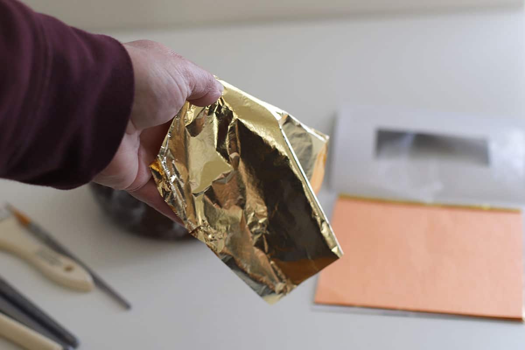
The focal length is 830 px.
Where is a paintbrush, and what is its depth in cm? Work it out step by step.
Pixel: (67, 253)
Edges: (7, 205), (130, 307)
Apparent span = sqrt((130 - 7)^2 + (307 - 205)^2) = 160 px
True span ≈ 12.2 cm
Depth = focal length * true span / apparent span = 830 * 12.2 / 160 = 63.3 cm
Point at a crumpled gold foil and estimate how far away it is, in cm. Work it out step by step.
Pixel: (249, 189)
Edges: (186, 102), (306, 278)
Apparent span = sqrt((306 - 186)^2 + (278 - 102)^2) = 213 px
True span ≈ 13.1 cm
Depth = focal length * true span / apparent span = 830 * 13.1 / 213 = 51.0 cm
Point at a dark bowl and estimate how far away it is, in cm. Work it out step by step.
Pixel: (136, 214)
Edges: (89, 186), (186, 237)
Apparent span = sqrt((186 - 89)^2 + (237 - 186)^2) = 110 px
True span ≈ 8.2 cm
Depth = focal length * true span / apparent span = 830 * 8.2 / 110 = 61.9 cm
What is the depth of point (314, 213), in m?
0.498
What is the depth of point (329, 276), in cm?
61.4
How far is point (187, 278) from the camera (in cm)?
61.5
